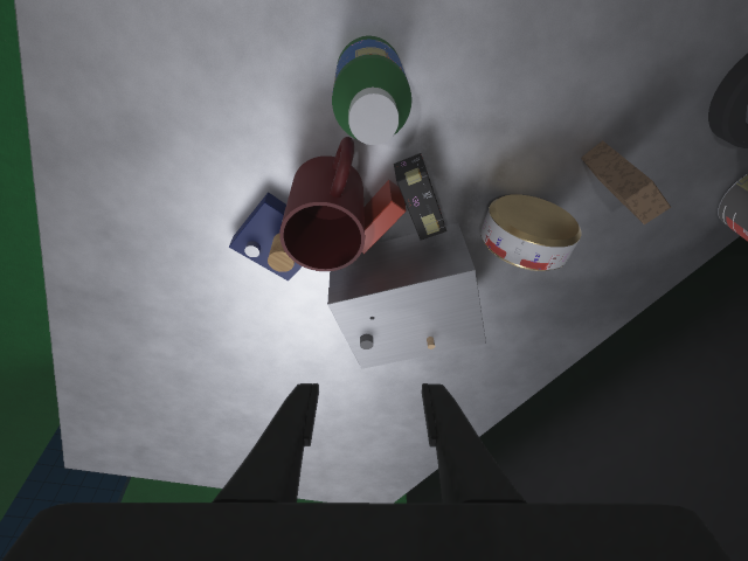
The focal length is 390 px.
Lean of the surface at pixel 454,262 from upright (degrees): 0°
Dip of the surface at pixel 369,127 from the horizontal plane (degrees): 0°
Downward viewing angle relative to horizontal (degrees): 49°
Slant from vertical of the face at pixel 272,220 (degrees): 90°
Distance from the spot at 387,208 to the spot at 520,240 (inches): 4.7 inches
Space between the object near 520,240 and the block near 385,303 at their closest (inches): 0.6 inches
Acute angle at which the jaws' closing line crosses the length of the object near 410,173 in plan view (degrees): 67°
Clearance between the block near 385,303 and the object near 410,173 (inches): 0.6 inches
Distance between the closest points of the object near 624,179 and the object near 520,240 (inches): 1.5 inches
